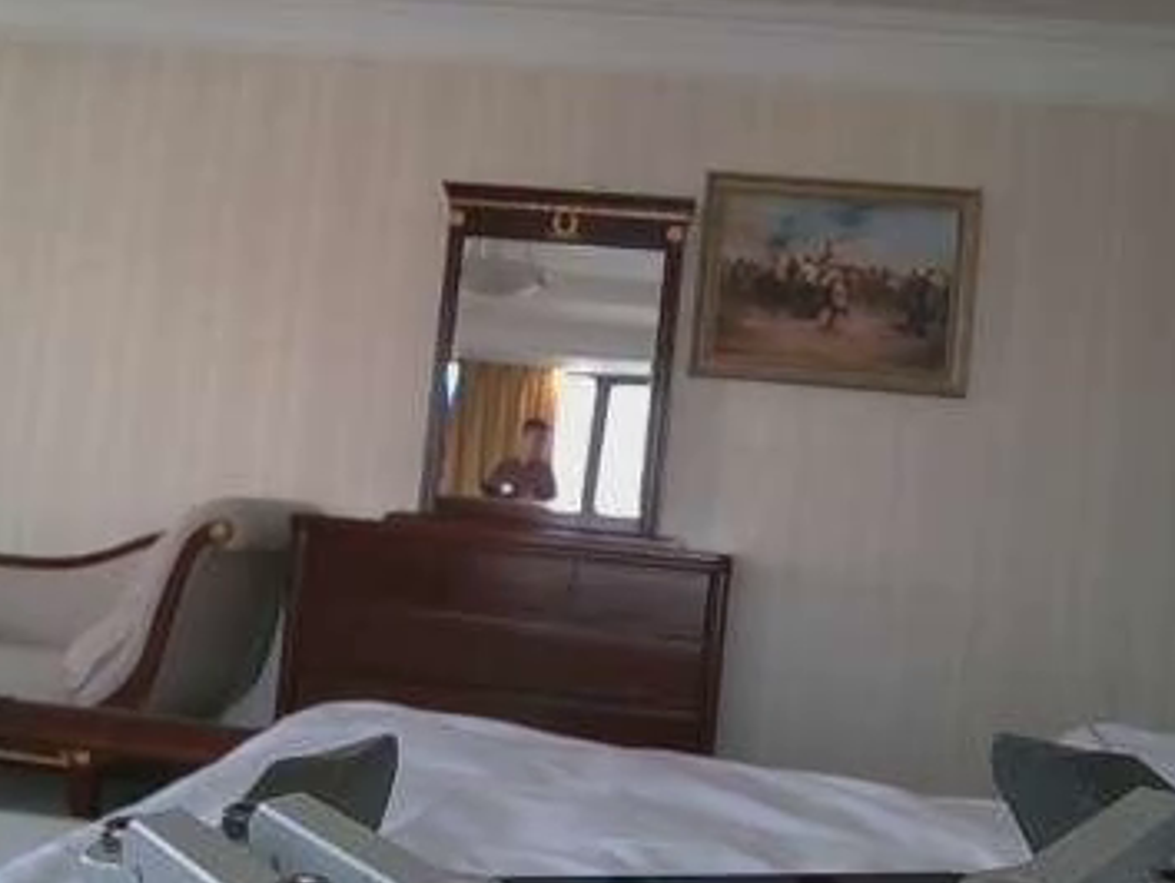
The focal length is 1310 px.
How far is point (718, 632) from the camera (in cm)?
330.3
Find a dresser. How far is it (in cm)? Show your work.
Pixel: (589, 635)
Endpoints: (290, 606), (723, 648)
Apparent size = √((723 − 290)² + (648 − 606)²) = 435 px
Physical size ≈ 112.1 cm
Depth = focal length × physical size ÷ apparent size = 1310 × 112.1 ÷ 435 = 337.6 cm
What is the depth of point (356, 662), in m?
3.366
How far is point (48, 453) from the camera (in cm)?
393.7
